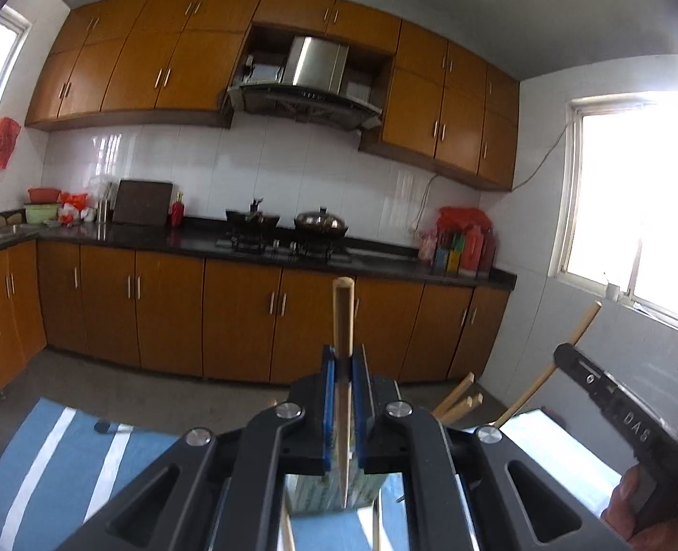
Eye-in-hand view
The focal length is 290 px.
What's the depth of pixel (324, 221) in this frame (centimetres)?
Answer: 160.1 cm.
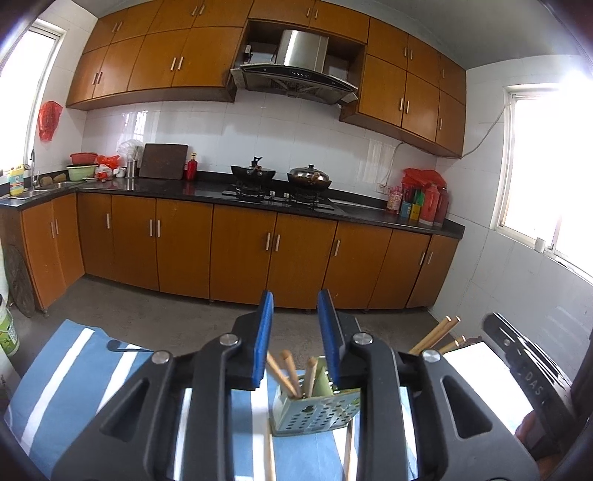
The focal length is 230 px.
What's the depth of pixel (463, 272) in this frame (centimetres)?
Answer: 153.2 cm.
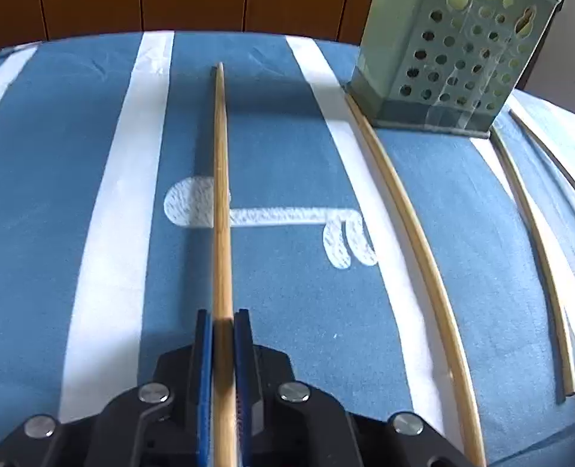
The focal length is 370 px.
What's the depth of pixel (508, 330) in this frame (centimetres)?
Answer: 16.1 cm.
